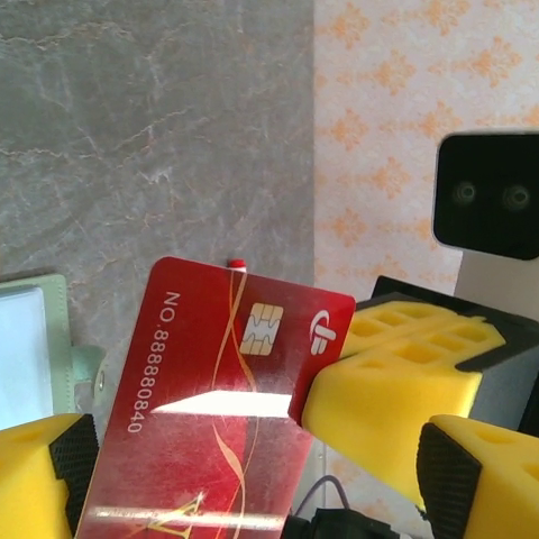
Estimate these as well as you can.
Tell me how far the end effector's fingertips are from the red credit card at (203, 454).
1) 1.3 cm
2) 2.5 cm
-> 1) 1.3 cm
